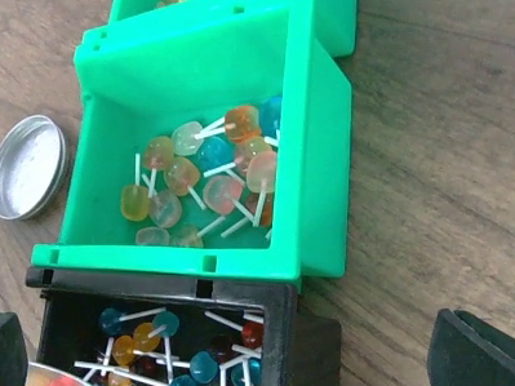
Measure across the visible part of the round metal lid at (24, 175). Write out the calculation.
Real size ≈ 8.6 cm
Edges: (4, 218), (52, 121)
Size in pixels = sqrt((52 - 4)^2 + (218 - 121)^2) = 108 px
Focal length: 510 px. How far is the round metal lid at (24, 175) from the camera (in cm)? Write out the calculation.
Distance from the camera = focal length * real size / size in pixels = 510 * 8.6 / 108 = 40.6 cm
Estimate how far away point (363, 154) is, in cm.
25.7
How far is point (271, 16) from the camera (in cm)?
21.6
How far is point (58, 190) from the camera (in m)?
0.380
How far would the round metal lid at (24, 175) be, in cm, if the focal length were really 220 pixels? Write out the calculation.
Distance from the camera = focal length * real size / size in pixels = 220 * 8.6 / 108 = 17.5 cm
